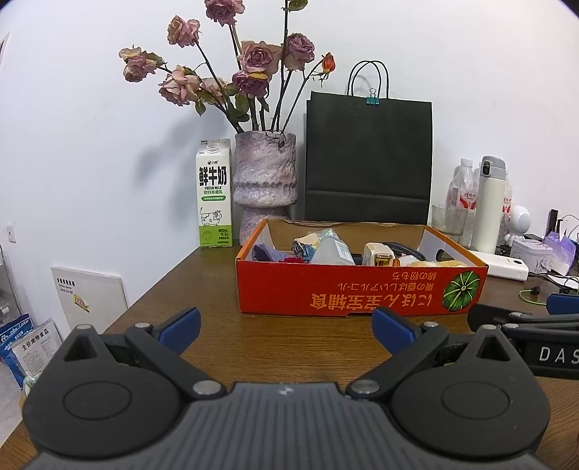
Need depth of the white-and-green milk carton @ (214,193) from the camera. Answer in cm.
54.9 cm.

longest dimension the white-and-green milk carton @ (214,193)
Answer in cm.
23.4 cm.

